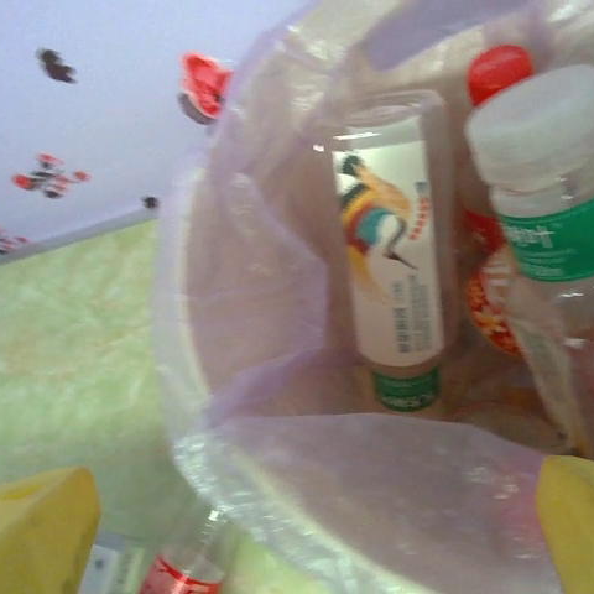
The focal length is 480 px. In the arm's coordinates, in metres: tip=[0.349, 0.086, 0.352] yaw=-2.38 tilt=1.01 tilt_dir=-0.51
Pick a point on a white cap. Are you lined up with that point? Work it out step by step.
White cap: at (541, 129)
Where the gripper would land if lowered vertically: (385, 506)
Gap right in the picture ≈ 0.061 m
Gap up in the picture ≈ 0.094 m
Picture right, in the arm's axes = (cos(yaw), sin(yaw)) = (cos(-2.38), sin(-2.38)) = (-0.724, -0.690)
Picture up, in the arm's axes = (-sin(yaw), cos(yaw)) = (0.690, -0.724)
Move = gap right · picture right + gap up · picture up = 0.061 · (-0.724, -0.690) + 0.094 · (0.690, -0.724) = (0.021, -0.110) m
Goal = tip + move = (0.349, 0.086) + (0.021, -0.110) = (0.370, -0.024) m
Length of the move = √(0.021² + (-0.110)²) = 0.112 m
Lined up (within 0.02 m)? 0.112 ≥ 0.02, so no
